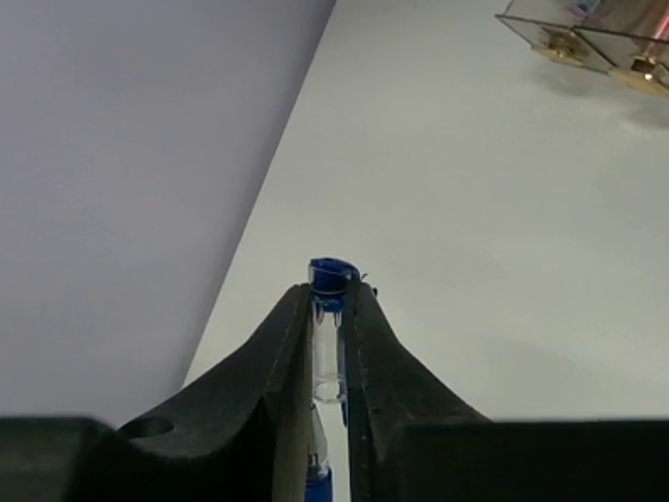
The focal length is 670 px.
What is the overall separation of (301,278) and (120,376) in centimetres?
27.5

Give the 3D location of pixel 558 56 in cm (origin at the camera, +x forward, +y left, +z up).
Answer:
(43.7, -15.1, 13.1)

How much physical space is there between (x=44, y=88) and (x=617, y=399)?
0.63 meters

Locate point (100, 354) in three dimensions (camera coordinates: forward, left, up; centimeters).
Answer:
(77.4, 26.6, -11.7)

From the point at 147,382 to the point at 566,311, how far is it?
0.55 meters

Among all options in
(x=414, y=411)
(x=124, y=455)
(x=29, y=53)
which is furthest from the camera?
(x=29, y=53)

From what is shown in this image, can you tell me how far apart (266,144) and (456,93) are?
0.33 metres

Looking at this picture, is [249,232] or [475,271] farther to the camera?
[249,232]

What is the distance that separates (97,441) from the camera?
0.04m

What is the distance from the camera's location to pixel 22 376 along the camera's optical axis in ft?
2.41

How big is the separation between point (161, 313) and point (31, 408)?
0.557 feet

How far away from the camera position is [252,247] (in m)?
0.78

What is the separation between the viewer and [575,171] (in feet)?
1.44

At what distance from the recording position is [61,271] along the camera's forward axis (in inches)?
29.08

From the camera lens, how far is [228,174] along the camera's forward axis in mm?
822

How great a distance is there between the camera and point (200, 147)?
0.80 m

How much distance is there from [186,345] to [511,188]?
48.9 cm

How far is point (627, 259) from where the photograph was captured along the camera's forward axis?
0.39 metres

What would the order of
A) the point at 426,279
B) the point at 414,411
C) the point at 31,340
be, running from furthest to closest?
1. the point at 31,340
2. the point at 426,279
3. the point at 414,411

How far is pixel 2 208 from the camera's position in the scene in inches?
27.57

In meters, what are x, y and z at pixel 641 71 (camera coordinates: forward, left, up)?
(0.371, -0.176, 0.103)

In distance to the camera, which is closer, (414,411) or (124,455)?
(124,455)

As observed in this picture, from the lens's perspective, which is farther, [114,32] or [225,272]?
[225,272]
